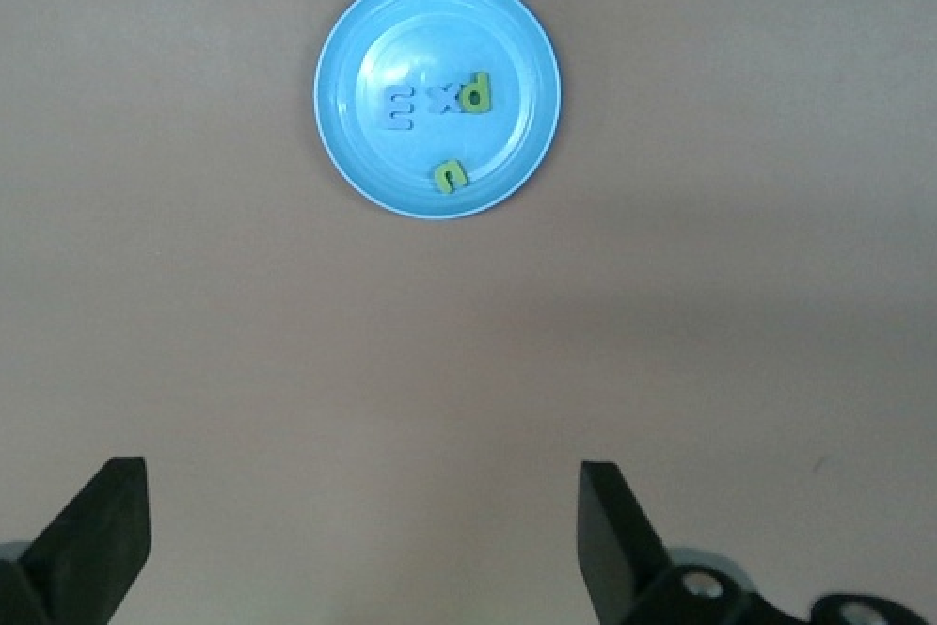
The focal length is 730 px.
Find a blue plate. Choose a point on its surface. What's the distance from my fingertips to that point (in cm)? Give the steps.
Where the fingertips would meet: pixel (362, 502), depth ~ 16.4 cm
Blue plate: pixel (437, 85), depth ~ 60.5 cm
Forward = object depth - fingertip depth = 60.5 - 16.4 = 44.1 cm
Right of the fingertips ~ 3.4 cm
Down from the fingertips ~ -17.9 cm
Straight-line distance = sqrt(forward**2 + right**2 + down**2) = sqrt(44.1**2 + 3.4**2 + (-17.9)**2) = 47.7 cm
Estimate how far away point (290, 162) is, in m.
0.630
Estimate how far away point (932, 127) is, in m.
0.596
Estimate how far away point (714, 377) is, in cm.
64.1
